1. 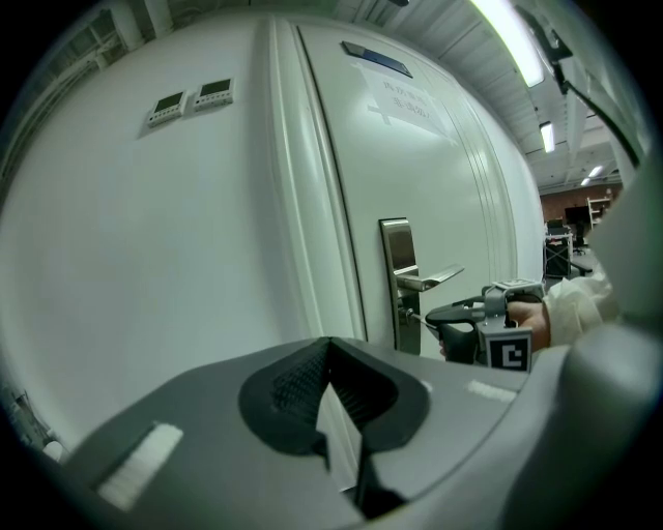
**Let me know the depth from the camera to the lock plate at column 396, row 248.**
11.0 inches

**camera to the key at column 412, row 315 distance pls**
11.7 inches

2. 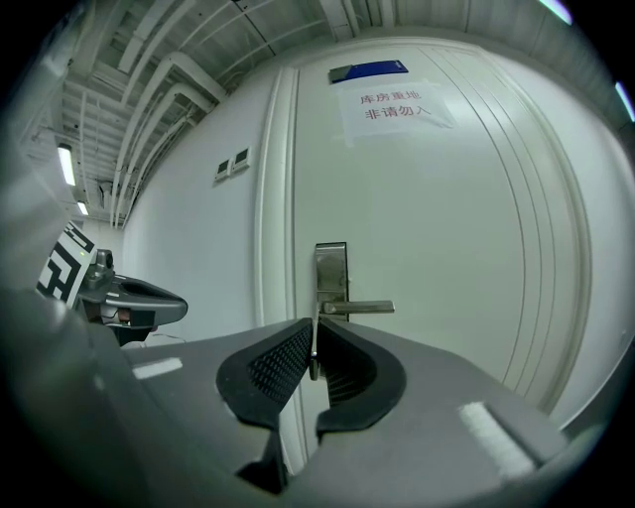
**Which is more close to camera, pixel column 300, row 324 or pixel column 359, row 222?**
pixel column 300, row 324

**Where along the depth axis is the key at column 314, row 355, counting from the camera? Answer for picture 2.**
3.9 inches

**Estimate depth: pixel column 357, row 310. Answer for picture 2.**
9.7 inches

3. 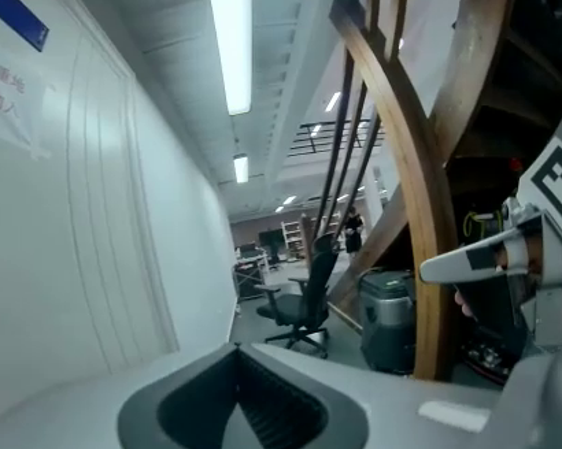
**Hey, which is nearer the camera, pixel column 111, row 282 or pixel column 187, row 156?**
pixel column 111, row 282

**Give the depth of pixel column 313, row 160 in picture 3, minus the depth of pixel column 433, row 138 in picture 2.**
122.3 inches

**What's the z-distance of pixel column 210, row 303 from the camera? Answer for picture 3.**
53.9 inches

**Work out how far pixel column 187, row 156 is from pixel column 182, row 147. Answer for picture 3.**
4.1 inches

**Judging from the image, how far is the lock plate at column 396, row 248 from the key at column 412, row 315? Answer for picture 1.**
5.8 inches

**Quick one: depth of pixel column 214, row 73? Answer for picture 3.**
53.5 inches

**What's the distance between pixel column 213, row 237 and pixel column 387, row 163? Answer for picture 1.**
14.0 inches

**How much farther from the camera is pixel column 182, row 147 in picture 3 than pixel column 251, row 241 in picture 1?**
52.4 inches

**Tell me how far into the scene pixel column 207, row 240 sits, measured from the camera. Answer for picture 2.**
19.8 inches

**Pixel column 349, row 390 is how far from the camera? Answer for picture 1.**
3.2 inches

